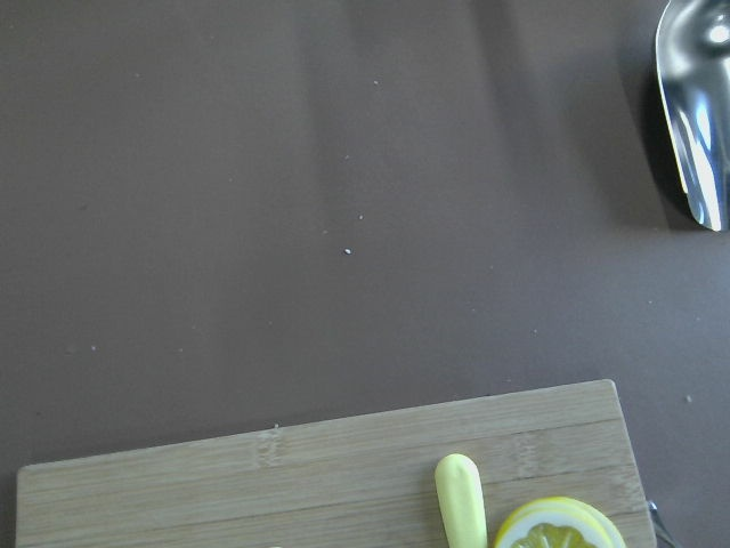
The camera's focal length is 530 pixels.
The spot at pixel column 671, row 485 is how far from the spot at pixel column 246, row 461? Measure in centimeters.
about 22.4 cm
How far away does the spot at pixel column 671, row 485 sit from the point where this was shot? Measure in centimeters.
about 27.6 cm
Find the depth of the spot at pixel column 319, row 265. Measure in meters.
about 0.325 m
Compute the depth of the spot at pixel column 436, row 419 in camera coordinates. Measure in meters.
about 0.279 m
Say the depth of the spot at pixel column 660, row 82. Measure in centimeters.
about 31.1 cm
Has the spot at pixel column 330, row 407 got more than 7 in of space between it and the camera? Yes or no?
yes
